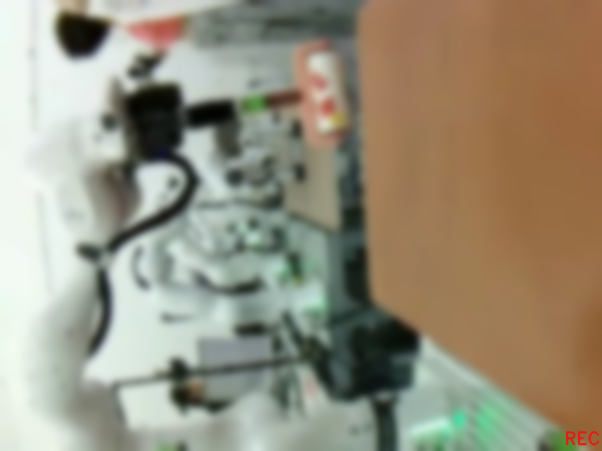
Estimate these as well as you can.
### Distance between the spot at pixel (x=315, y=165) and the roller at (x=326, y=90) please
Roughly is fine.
1.5 meters

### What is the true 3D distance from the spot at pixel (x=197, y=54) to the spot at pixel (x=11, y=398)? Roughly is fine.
2.3 meters

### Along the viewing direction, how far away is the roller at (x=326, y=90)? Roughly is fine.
0.8 meters

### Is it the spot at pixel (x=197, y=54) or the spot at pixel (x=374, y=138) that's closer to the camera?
the spot at pixel (x=374, y=138)

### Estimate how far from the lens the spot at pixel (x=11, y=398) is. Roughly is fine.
3.4 meters

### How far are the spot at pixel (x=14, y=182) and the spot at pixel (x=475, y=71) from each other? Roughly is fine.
3.1 meters

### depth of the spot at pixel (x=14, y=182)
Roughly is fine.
3.3 meters

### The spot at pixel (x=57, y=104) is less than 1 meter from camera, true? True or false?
false

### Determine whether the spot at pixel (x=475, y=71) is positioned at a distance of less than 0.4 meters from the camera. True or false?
false

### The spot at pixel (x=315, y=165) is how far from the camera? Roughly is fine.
2.3 meters

